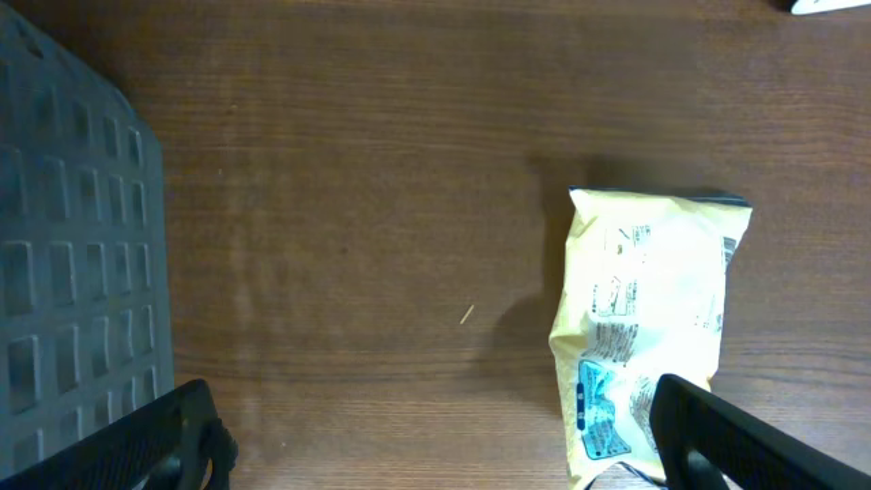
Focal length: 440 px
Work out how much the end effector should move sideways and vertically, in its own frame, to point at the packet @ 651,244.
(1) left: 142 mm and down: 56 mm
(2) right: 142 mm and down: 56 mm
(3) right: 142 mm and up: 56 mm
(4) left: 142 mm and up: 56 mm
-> (2) right: 142 mm and down: 56 mm
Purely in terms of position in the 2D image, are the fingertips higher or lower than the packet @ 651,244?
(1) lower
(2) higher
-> (1) lower
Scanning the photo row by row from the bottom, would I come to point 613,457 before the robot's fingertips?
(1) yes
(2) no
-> (1) yes
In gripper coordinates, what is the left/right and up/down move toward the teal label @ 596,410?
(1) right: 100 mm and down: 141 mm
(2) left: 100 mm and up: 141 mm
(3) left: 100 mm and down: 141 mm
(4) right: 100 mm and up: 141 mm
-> (1) right: 100 mm and down: 141 mm
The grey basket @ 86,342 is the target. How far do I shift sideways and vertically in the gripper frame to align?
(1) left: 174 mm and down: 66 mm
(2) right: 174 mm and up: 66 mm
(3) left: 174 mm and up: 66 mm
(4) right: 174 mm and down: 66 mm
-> (1) left: 174 mm and down: 66 mm
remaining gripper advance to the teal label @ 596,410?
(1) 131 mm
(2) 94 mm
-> (1) 131 mm
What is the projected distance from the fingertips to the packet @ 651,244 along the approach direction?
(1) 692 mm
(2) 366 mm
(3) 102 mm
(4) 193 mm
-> (4) 193 mm
